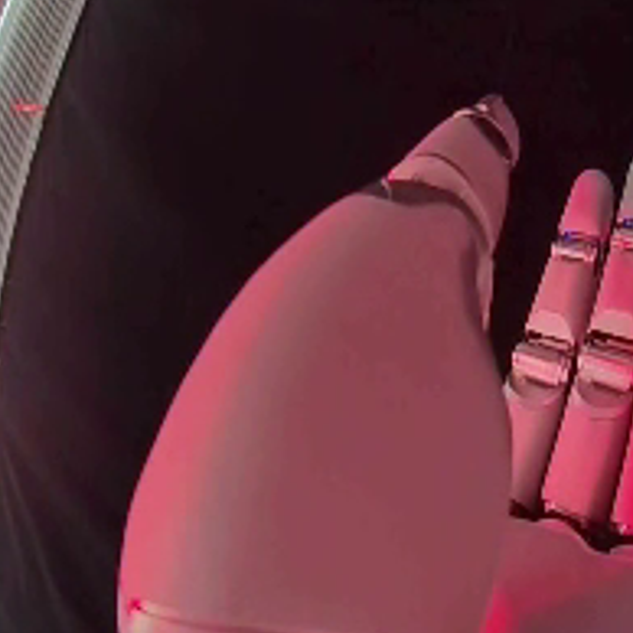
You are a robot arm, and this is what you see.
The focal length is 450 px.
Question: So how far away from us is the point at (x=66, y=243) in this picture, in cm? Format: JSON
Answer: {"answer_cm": 103.3}

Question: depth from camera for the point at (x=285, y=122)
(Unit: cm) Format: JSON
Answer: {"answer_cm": 75.4}

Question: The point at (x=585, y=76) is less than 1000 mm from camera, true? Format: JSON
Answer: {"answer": true}

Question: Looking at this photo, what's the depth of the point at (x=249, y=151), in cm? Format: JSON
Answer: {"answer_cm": 78.4}

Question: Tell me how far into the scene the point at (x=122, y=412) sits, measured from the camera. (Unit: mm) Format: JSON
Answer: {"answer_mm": 897}

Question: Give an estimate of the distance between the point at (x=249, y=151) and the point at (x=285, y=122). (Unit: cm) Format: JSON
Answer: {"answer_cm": 8.0}

